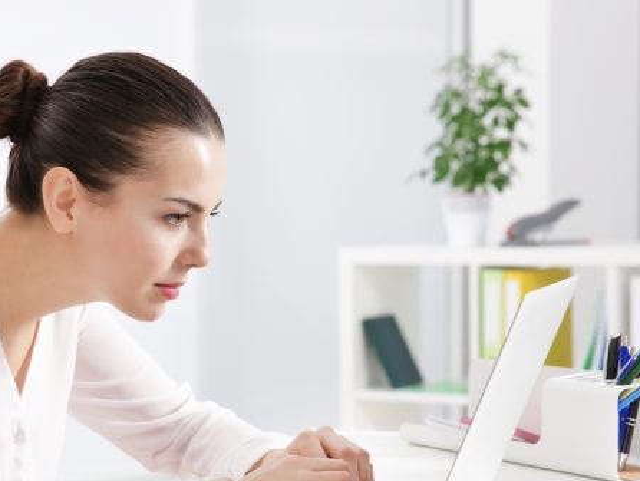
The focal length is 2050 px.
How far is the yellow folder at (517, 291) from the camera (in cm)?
458.1
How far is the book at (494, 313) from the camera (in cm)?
467.5
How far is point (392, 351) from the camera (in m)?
4.935
